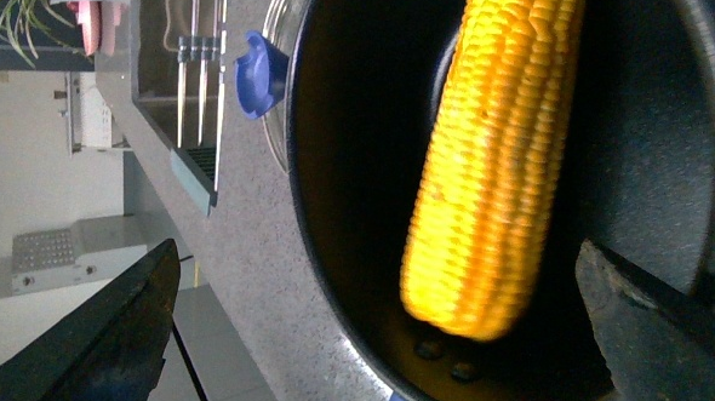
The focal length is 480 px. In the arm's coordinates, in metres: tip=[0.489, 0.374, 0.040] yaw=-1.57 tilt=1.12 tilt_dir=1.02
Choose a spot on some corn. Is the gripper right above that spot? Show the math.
Corn: at (481, 212)
Where the gripper would land: (670, 207)
Gap right in the picture ≈ -0.042 m
Gap up in the picture ≈ -0.005 m
Picture right, in the arm's axes = (cos(yaw), sin(yaw)) = (cos(-1.57), sin(-1.57)) = (0.001, -1.000)
Picture up, in the arm's axes = (-sin(yaw), cos(yaw)) = (1.000, 0.001)
Move = gap right × picture right + gap up × picture up = -0.042 × (0.001, -1.000) + (-0.005) × (1.000, 0.001) = (-0.005, 0.042) m
Goal = tip + move = (0.489, 0.374) + (-0.005, 0.042) = (0.484, 0.416) m
Length of the move = √((-0.005)² + 0.042²) = 0.042 m
Lined up (within 0.02 m)? 0.042 ≥ 0.02, so no
